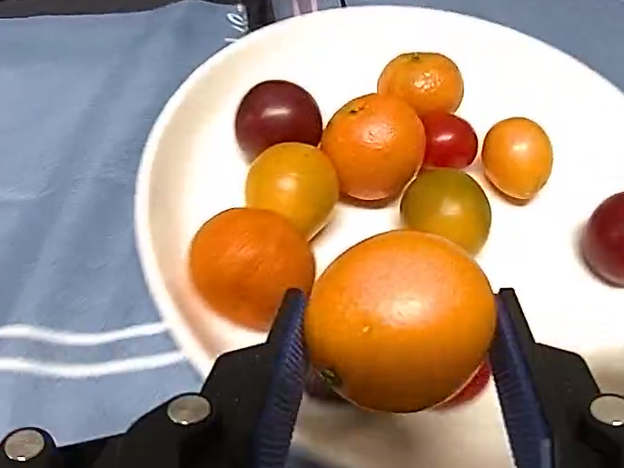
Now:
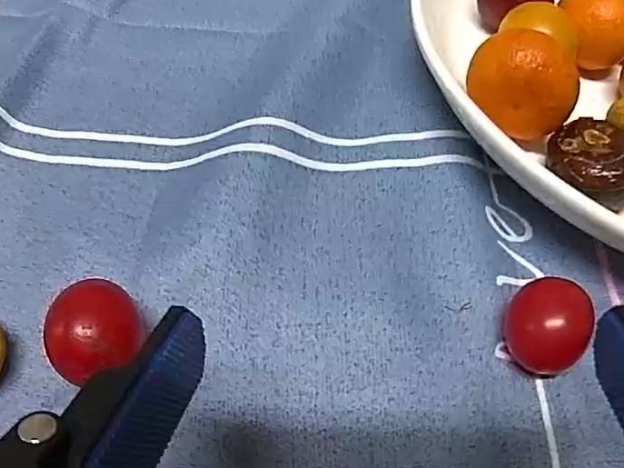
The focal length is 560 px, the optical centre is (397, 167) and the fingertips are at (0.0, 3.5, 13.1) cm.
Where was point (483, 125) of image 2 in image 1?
[210, 322]
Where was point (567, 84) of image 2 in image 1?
[284, 278]
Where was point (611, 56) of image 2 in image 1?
[390, 184]
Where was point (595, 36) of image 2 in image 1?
[361, 170]
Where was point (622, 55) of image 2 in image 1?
[404, 182]
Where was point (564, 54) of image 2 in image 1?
[286, 235]
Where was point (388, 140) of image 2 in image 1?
[131, 334]
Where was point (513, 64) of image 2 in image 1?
[218, 265]
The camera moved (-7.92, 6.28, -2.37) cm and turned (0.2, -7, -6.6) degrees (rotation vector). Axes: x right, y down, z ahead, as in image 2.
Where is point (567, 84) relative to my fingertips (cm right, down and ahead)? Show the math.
Same point in image 1: (284, 278)
Lens distortion: small
Corrected for the turn = (284, 278) rotated by (-0.2, 7, 6.6) degrees = (342, 268)
Parallax in x = 342 − 567 = -225 px
Pixels from centre = 342 − 397 = -55 px
Depth = (focal length × move right − pixels from centre × move ahead) ÷ parallax = (560 × (-7.92) − (-55) × (-2.37)) ÷ (-225) = (-4435.2 − 130.35) ÷ (-225) = -4565.55 ÷ (-225) = 20.3 cm
Right of the camera ≈ 6.4 cm
Down from the camera ≈ -3.1 cm
From the fingertips = (right, down, depth) − fingertips = (6.4, -3.1, 20.3) − (0.0, 3.5, 13.1) = (6.4, -6.6, 7.2) cm
Between the fingers? no
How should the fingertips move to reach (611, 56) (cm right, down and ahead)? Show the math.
Same point in image 1: (390, 184)
Lens distortion: too large to triangulate
Estimated depth ≈ 25.3 cm
Right of the camera ≈ 10.4 cm
Down from the camera ≈ -5.3 cm
From the fingertips = (right, down, depth) − fingertips = (10.4, -5.3, 25.3) − (0.0, 3.5, 13.1) = (10.4, -8.8, 12.2) cm
Between the fingers? no
